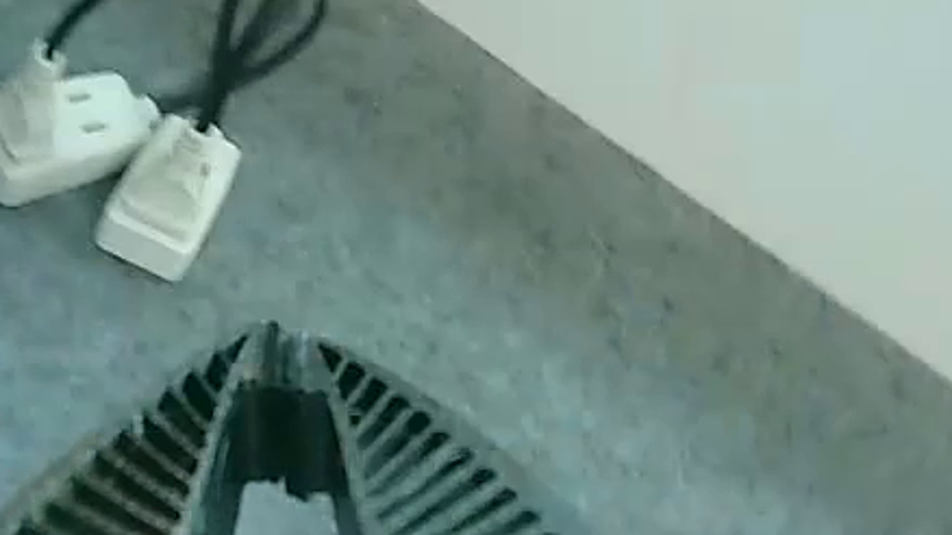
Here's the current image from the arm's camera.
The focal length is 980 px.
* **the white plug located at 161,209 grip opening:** 3.1 centimetres
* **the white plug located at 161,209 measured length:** 4.6 centimetres
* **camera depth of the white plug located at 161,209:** 30.2 centimetres
